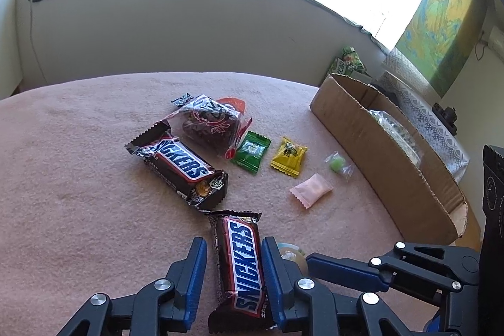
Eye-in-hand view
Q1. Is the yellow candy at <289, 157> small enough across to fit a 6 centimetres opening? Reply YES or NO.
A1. YES

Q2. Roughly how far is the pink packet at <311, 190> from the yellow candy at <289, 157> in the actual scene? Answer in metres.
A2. About 0.037 metres

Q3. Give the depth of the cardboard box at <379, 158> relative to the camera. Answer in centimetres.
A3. About 19.5 centimetres

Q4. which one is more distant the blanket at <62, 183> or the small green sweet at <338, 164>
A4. The small green sweet

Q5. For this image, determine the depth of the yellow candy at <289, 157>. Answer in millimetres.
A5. About 195 millimetres

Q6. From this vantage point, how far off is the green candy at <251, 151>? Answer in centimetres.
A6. About 18.8 centimetres

